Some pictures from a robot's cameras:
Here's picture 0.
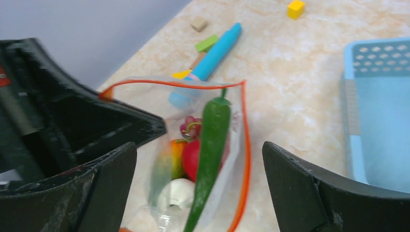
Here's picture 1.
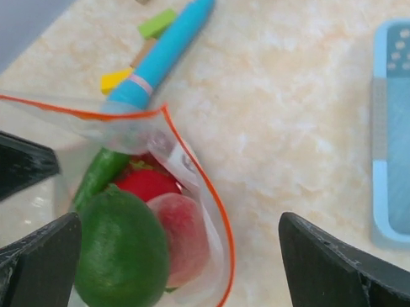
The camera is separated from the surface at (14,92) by 52 cm.
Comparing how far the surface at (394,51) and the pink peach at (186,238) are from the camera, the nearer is the pink peach at (186,238).
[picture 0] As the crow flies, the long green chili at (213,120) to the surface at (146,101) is 30 cm.
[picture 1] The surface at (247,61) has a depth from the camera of 47 cm.
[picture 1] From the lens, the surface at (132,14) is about 54 cm away.
